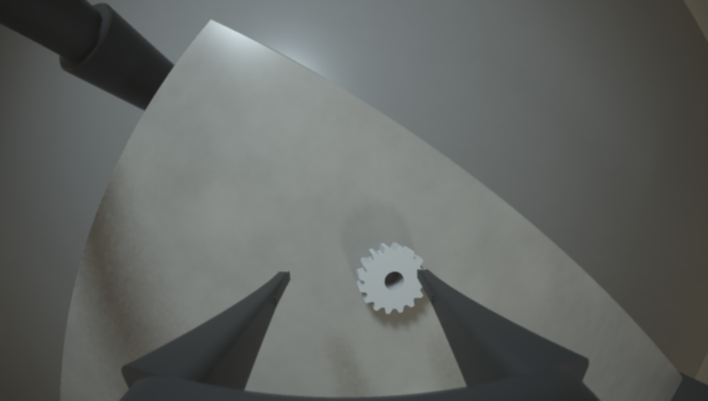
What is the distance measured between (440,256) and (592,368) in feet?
1.03

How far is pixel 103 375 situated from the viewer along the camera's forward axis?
20.9cm

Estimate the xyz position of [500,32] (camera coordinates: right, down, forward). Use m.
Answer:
(0.577, -0.662, 0.922)

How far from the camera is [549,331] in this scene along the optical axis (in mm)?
252

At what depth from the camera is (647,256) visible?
1.01 meters

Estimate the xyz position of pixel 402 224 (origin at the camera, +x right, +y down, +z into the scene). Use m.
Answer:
(0.040, 0.019, 0.237)

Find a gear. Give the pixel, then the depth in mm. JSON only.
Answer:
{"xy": [396, 289], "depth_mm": 218}

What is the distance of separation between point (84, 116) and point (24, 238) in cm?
71.7

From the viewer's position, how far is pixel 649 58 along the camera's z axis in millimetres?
1033

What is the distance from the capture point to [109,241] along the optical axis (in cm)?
21.4

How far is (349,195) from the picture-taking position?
233 mm

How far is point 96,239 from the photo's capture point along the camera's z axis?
0.21m

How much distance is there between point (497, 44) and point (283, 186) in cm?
108.8

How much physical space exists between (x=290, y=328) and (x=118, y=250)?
0.18m

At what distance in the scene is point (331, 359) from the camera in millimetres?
232

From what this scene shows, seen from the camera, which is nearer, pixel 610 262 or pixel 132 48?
pixel 132 48

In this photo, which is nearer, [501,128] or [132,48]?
[132,48]
